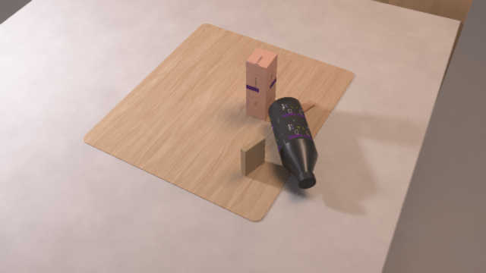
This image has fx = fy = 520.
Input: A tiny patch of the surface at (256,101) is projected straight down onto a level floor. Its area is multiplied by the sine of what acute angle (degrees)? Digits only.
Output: 0
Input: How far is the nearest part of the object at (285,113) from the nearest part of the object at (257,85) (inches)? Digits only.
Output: 0.3
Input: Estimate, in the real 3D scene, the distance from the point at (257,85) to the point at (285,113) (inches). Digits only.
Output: 2.8
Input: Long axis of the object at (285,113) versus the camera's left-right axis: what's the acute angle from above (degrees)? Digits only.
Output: 81
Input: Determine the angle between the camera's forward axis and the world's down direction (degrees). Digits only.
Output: 43
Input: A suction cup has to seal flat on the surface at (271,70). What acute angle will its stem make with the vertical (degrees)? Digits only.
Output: 89
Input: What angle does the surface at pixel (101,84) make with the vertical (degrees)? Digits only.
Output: 90
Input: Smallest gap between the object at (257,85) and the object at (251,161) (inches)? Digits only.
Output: 3.8
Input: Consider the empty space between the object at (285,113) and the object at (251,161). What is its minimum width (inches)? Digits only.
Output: 0.9
